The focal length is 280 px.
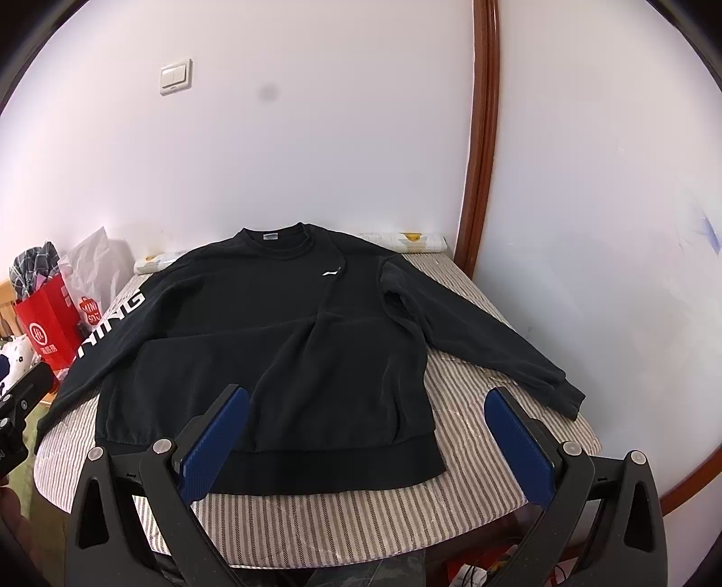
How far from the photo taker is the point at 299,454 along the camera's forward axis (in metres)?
0.275

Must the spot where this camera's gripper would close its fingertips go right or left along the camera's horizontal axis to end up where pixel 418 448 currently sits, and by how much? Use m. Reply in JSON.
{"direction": "right", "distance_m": 0.060}

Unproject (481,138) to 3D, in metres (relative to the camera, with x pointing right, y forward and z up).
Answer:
(0.317, 0.615, 0.457)

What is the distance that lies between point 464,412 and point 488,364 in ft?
0.304

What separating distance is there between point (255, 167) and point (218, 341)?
445 mm

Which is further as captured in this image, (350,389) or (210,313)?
(210,313)

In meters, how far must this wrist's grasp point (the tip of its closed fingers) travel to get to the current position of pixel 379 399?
0.234

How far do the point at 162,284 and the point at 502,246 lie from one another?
0.844 metres

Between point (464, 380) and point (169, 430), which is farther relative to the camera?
point (464, 380)

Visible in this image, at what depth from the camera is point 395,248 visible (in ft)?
2.445

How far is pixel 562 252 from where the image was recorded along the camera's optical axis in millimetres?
460

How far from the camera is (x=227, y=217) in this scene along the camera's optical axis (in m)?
0.643

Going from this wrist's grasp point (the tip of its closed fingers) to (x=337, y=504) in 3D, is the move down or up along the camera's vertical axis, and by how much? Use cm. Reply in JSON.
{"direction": "down", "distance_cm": 17.0}

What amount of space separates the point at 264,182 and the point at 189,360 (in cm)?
47.1

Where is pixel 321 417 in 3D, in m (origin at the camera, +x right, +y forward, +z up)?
(-0.053, 0.318, -0.135)

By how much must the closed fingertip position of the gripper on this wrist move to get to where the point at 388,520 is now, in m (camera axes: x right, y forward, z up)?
(0.022, 0.094, -0.183)

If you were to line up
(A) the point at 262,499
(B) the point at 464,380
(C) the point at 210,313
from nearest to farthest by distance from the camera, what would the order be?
1. (A) the point at 262,499
2. (B) the point at 464,380
3. (C) the point at 210,313

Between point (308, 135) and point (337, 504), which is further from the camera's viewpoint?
point (308, 135)

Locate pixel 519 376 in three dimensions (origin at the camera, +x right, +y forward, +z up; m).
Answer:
(0.235, 0.370, -0.107)

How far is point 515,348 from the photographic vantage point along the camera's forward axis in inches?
16.32

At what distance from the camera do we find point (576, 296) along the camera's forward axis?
0.439 meters

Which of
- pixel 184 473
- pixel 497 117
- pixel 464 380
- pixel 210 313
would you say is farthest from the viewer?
pixel 497 117

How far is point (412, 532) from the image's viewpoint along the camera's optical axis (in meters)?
0.211

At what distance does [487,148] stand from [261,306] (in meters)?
0.691

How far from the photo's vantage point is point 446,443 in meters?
0.306

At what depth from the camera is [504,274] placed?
0.654 m

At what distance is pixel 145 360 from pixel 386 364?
40.0cm
